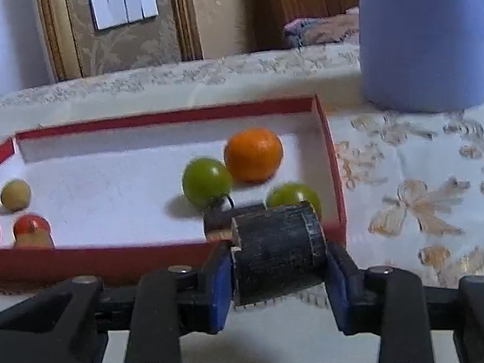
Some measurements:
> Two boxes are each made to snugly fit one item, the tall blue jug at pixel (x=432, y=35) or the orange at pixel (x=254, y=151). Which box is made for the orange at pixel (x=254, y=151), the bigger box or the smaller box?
the smaller box
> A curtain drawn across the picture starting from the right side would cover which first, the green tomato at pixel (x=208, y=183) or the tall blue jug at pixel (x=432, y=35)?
the tall blue jug
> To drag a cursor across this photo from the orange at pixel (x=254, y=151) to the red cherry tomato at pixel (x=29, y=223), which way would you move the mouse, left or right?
left
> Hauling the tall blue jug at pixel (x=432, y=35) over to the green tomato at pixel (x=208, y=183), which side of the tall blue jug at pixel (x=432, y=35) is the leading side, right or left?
left
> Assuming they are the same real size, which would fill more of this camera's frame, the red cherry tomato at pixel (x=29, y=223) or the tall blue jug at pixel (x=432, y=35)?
the red cherry tomato
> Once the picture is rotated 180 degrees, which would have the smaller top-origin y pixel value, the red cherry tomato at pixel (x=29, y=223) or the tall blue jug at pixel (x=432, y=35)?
the red cherry tomato
